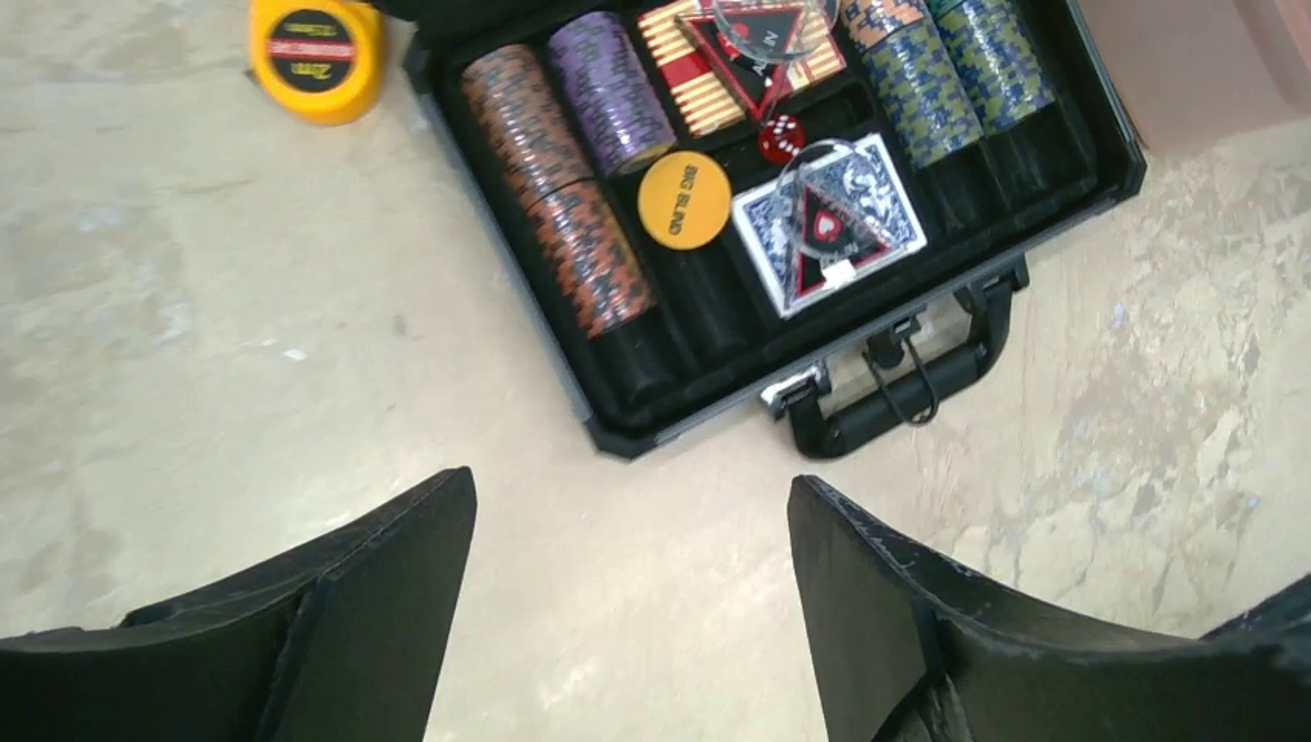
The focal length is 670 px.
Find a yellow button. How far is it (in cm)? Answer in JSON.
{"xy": [685, 194], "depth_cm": 33.7}
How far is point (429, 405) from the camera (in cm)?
34.4
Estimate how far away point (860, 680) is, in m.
0.10
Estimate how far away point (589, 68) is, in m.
0.31
